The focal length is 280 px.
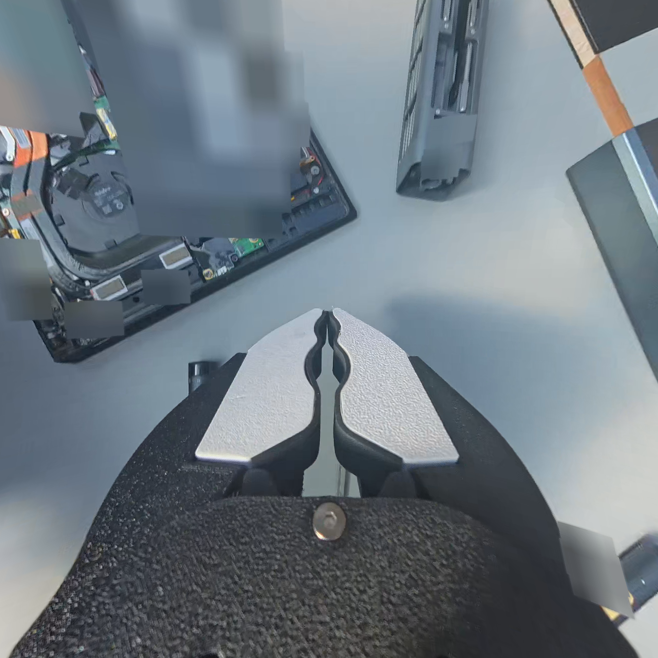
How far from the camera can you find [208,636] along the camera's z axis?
3.8 centimetres

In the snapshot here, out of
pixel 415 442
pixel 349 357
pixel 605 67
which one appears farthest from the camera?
pixel 605 67

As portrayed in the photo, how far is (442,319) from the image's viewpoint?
20.1cm

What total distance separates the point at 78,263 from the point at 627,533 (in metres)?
0.421

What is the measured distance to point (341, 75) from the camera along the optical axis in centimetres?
20.3

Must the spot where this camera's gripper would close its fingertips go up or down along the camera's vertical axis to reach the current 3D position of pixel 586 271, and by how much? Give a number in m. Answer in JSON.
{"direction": "up", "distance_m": 0.035}

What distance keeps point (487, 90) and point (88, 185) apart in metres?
0.290

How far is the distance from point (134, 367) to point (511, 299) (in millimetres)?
270

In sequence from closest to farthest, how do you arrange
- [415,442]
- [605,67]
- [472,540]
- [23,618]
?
1. [472,540]
2. [415,442]
3. [23,618]
4. [605,67]

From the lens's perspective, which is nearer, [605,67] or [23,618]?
[23,618]

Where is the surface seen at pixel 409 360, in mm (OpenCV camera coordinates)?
(27, 11, 94)

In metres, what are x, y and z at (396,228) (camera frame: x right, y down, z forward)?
(0.049, -0.073, 0.202)

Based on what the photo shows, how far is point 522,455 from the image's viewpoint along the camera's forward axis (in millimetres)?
200

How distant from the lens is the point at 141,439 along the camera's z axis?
0.182 m

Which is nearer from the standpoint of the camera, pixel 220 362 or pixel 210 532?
pixel 210 532

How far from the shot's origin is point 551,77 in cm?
21.6

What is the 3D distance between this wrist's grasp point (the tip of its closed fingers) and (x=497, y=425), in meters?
0.156

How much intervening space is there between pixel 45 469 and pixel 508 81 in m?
0.427

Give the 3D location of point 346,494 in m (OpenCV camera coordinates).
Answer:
(0.012, 0.113, 0.189)

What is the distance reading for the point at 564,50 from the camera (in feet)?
0.713

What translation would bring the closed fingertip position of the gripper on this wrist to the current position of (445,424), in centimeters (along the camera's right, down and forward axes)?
(3.1, 3.3, -7.2)

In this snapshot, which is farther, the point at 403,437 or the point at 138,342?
the point at 138,342

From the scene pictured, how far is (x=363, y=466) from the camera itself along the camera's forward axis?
7.1cm

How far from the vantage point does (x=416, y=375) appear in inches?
3.45

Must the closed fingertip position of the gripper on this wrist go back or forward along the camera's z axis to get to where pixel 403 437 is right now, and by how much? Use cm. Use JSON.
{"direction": "back", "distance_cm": 7.6}

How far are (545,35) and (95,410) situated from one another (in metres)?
0.430

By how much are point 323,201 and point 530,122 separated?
176mm
